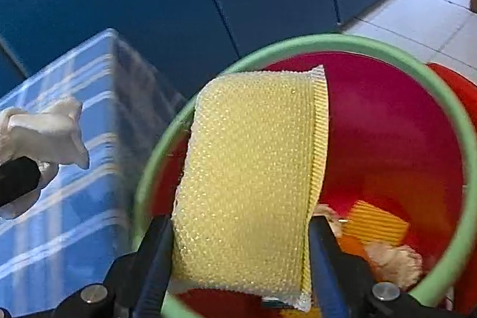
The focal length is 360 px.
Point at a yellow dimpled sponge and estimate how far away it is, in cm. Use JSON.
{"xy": [250, 179], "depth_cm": 12.0}
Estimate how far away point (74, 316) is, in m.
0.063
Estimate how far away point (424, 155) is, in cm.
27.9
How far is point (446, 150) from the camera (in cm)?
22.9
